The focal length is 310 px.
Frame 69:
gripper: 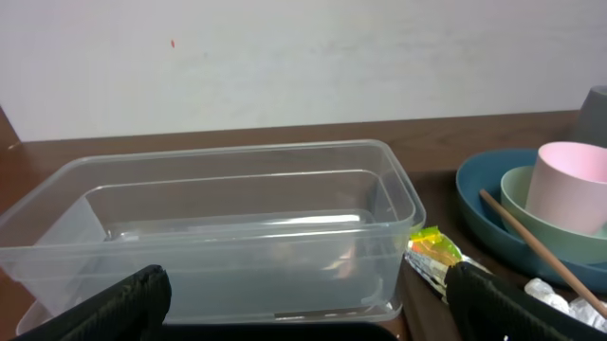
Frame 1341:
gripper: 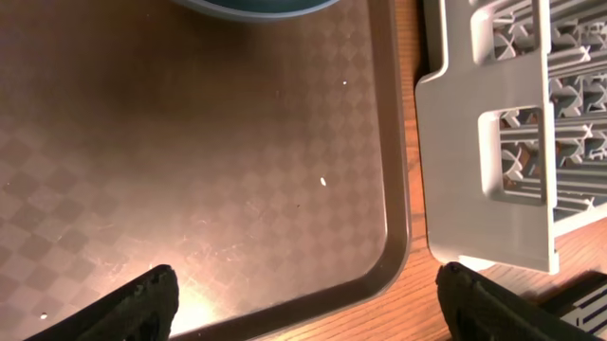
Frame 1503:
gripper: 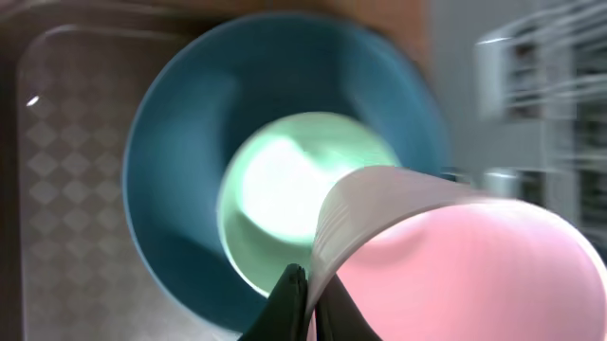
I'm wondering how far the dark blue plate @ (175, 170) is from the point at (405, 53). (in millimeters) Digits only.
206

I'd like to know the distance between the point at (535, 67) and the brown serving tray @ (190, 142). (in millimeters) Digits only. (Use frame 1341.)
216

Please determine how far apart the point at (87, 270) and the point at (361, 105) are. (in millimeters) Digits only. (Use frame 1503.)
221

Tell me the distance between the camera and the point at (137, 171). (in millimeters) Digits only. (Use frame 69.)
321

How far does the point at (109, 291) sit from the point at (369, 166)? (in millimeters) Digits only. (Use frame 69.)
274

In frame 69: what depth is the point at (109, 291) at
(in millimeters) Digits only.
73

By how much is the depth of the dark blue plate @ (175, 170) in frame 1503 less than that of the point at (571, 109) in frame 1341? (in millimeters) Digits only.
134

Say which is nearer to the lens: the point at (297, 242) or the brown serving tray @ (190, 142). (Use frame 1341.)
brown serving tray @ (190, 142)

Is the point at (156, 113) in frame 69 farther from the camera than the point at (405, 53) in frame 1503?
yes

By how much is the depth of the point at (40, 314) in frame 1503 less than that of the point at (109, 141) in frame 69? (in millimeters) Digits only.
422

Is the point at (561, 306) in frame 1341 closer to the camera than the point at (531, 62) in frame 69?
yes

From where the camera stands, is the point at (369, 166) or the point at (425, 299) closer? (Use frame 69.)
point at (425, 299)

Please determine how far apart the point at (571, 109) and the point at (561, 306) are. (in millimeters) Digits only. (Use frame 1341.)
226

